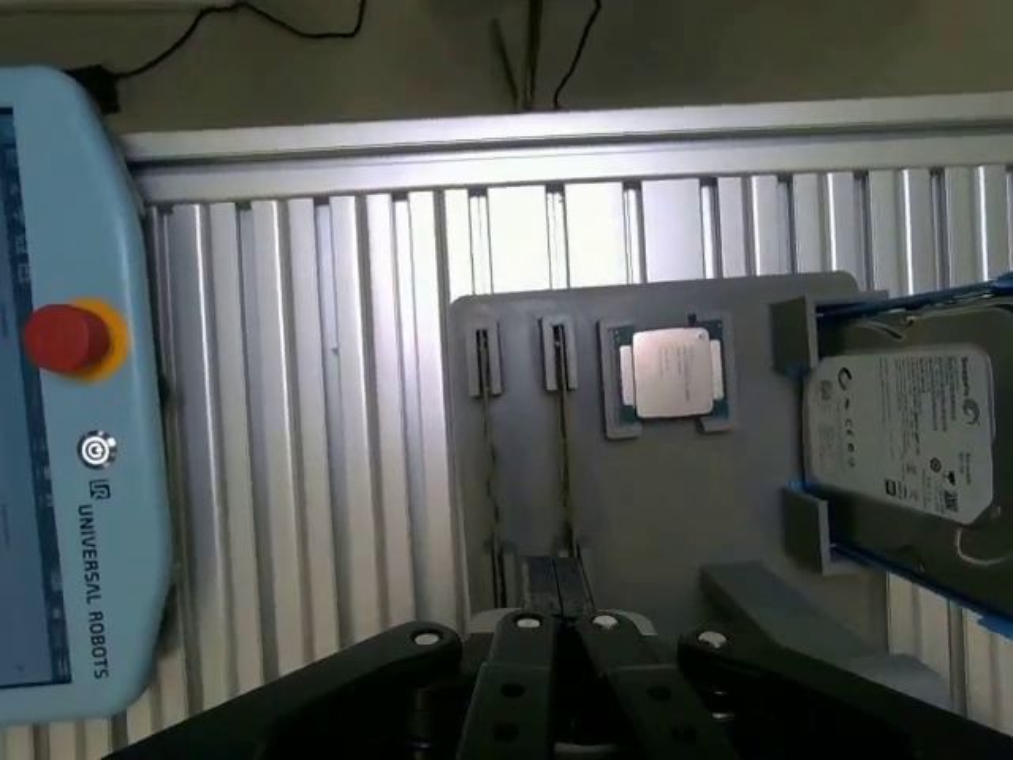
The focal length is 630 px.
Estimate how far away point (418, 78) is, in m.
1.163
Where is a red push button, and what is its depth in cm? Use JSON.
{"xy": [65, 336], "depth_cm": 26.1}
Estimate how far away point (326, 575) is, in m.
0.322
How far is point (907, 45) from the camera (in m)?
1.158
